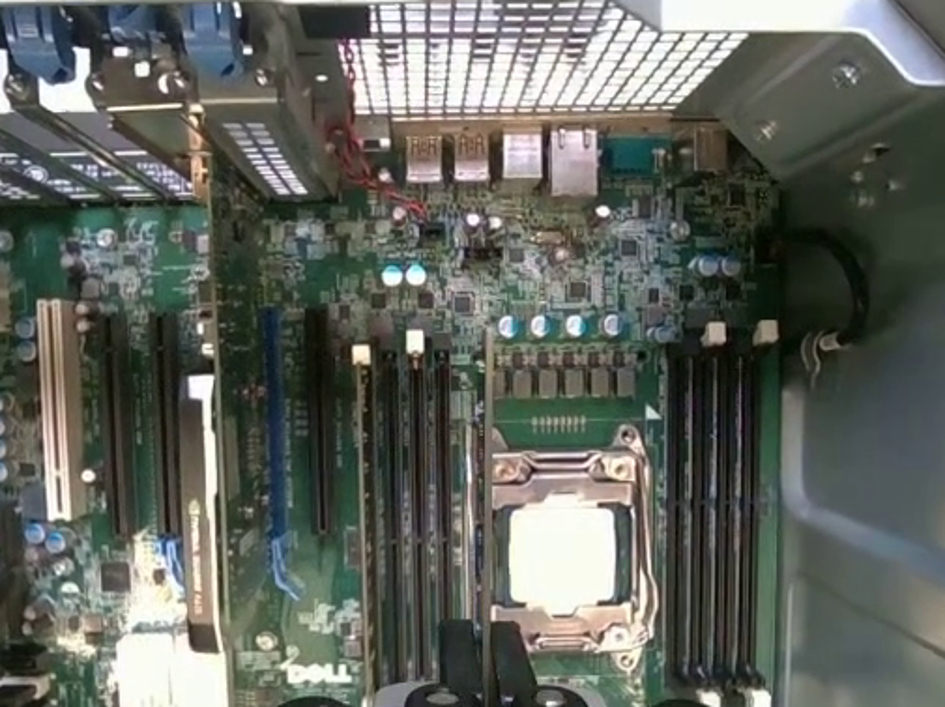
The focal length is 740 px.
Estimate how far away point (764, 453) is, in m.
0.300
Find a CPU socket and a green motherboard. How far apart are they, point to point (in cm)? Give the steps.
CPU socket: at (577, 586), depth ≈ 29.6 cm
Green motherboard: at (332, 358), depth ≈ 29.5 cm
Difference in the image plane ≈ 13.4 cm
Depth difference = 29.6 − 29.5 = 0.1 cm
Distance = √(difference in the image plane² + depth difference²) = √(13.4² + 0.1²) = 13.4 cm
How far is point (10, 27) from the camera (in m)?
0.166
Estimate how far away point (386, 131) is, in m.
0.260
